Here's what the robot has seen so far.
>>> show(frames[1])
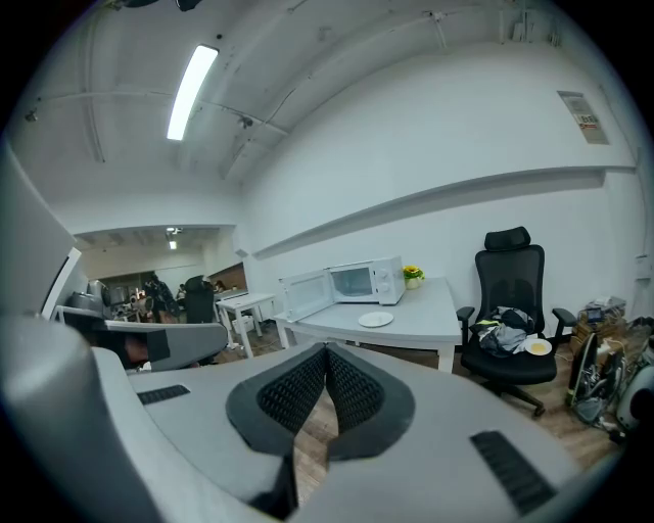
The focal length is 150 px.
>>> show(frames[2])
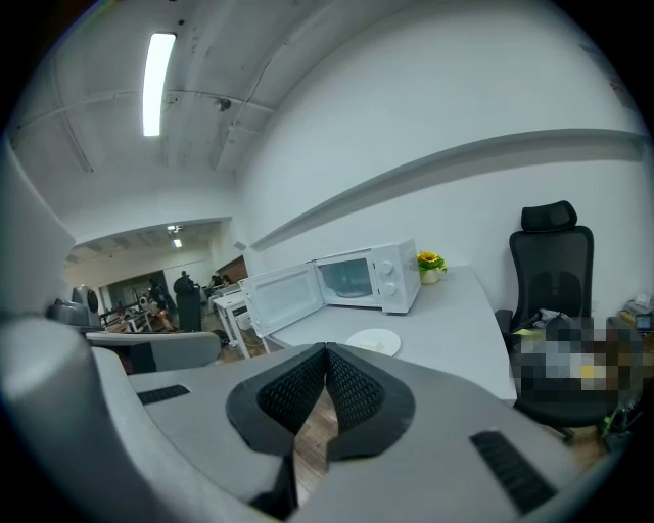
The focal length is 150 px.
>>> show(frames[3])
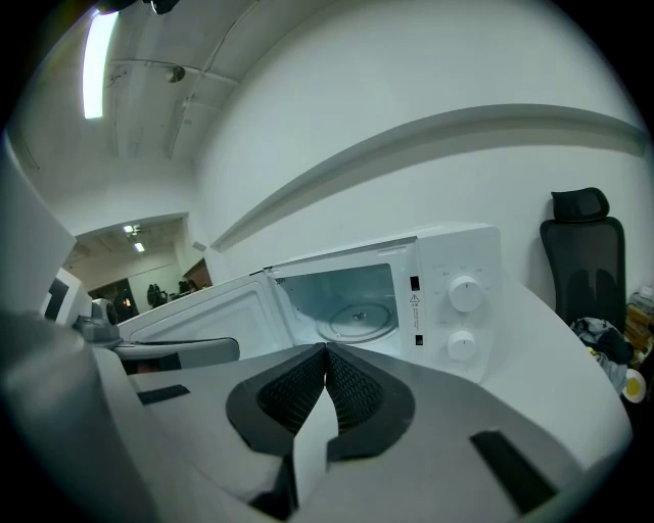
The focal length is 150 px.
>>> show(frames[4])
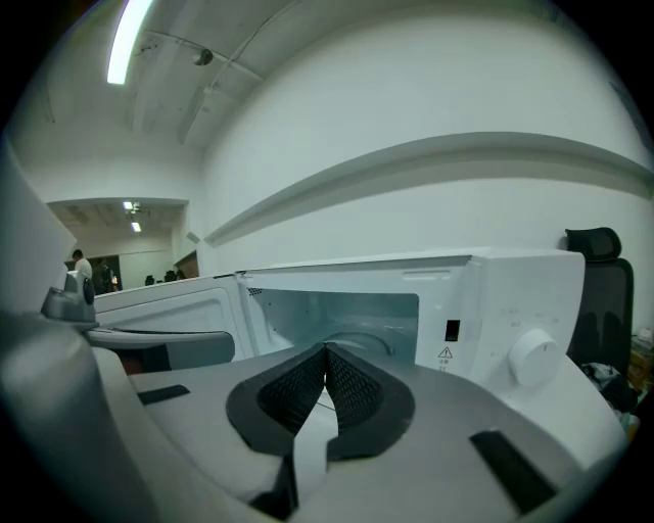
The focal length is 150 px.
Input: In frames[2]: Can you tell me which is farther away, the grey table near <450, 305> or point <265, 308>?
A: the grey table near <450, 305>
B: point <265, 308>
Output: B: point <265, 308>
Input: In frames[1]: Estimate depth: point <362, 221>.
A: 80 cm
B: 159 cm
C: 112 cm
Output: B: 159 cm
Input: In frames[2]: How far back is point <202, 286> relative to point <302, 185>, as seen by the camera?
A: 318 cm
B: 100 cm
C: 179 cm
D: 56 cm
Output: A: 318 cm
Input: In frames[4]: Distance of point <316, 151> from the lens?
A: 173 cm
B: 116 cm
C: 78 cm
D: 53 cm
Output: C: 78 cm
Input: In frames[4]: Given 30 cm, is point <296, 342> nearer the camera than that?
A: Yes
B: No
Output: B: No
